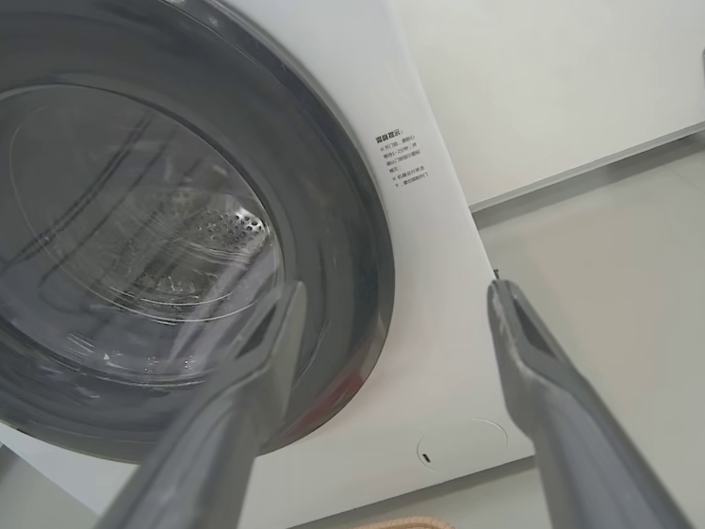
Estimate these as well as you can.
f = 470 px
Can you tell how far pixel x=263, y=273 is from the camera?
Roughly 48 cm
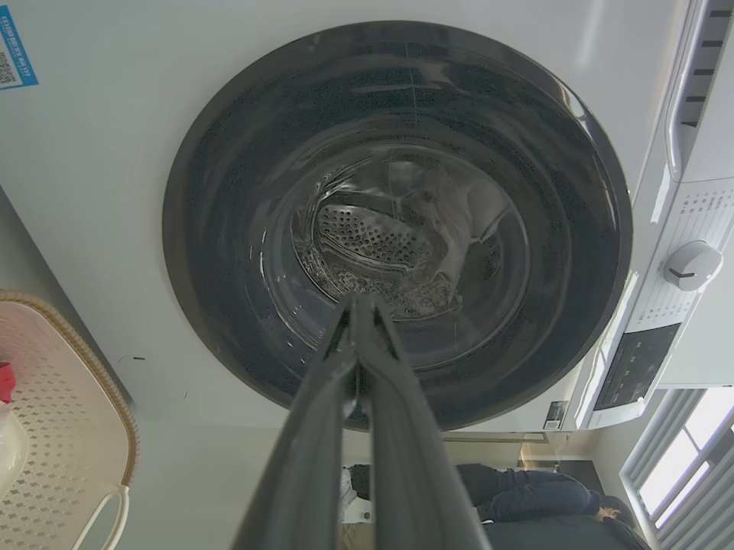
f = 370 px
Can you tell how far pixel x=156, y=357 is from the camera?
Roughly 50 cm
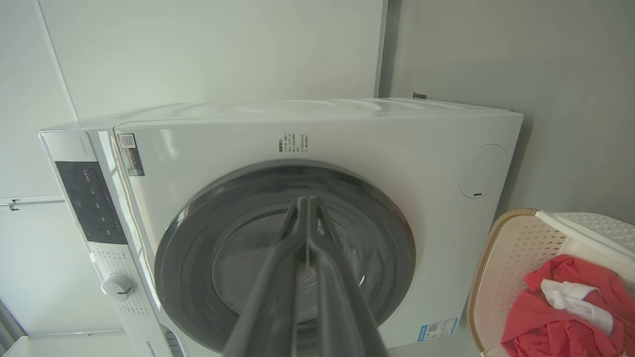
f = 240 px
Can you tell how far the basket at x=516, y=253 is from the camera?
Roughly 42 cm
